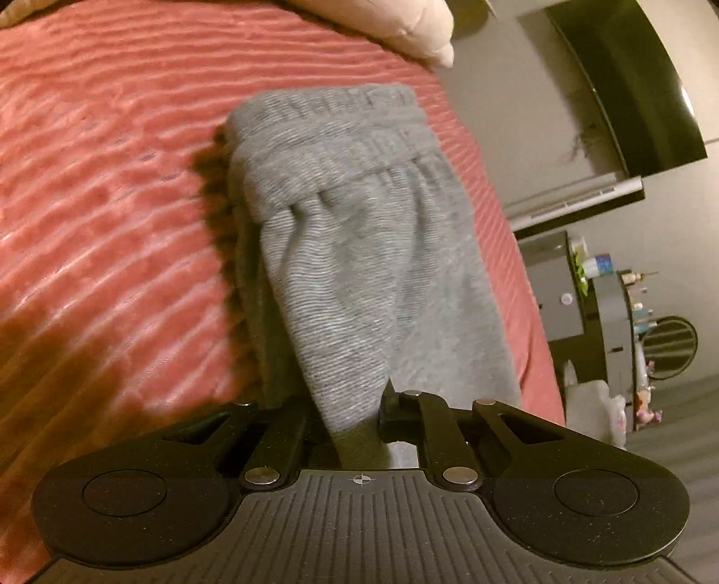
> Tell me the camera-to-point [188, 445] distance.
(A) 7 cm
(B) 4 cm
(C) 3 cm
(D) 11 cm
(A) 7 cm
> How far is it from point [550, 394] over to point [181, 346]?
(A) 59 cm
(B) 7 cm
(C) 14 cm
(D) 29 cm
(A) 59 cm
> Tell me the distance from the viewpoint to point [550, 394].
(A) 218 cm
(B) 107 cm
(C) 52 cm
(C) 52 cm
